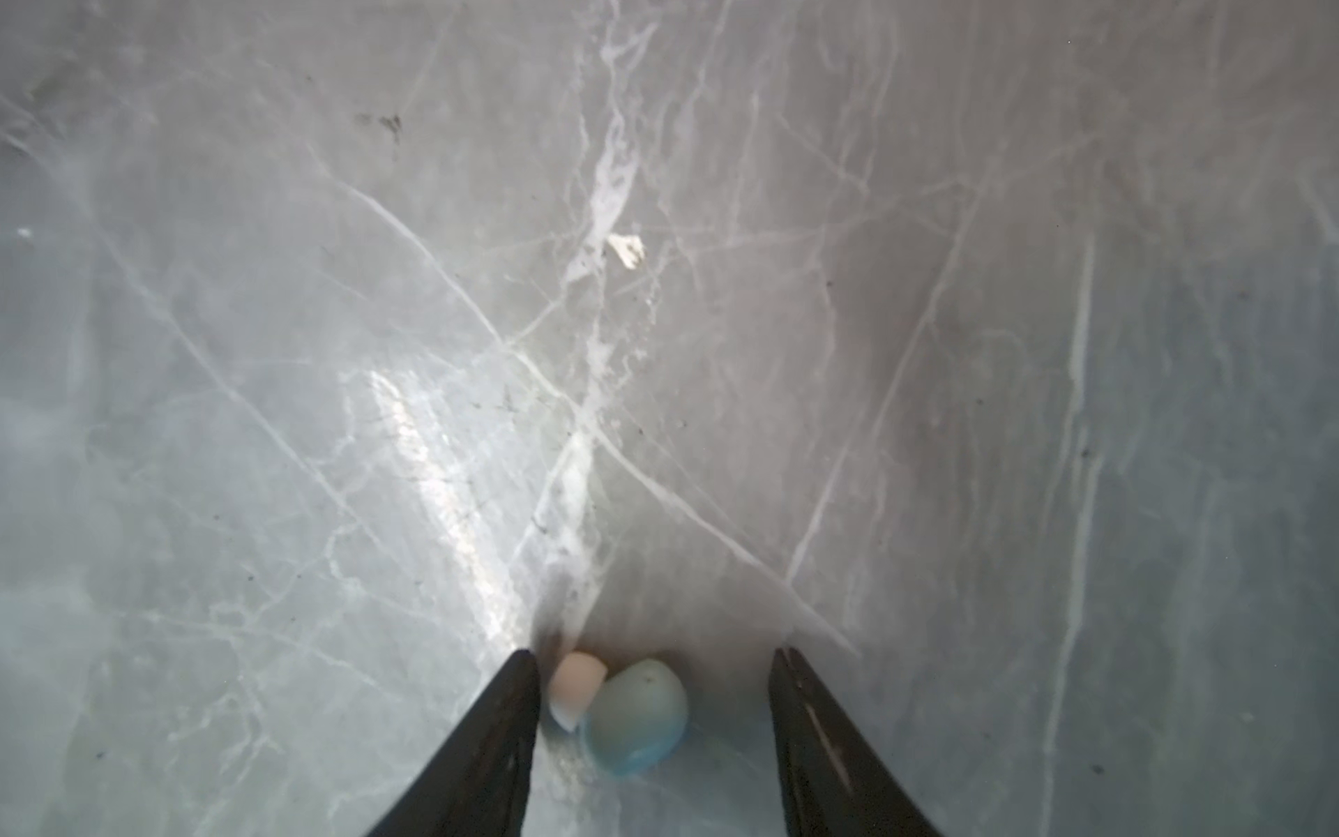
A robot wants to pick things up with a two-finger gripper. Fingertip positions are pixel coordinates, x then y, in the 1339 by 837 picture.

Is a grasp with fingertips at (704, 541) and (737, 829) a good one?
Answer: No

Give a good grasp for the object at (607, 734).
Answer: [[619, 794], [619, 598]]

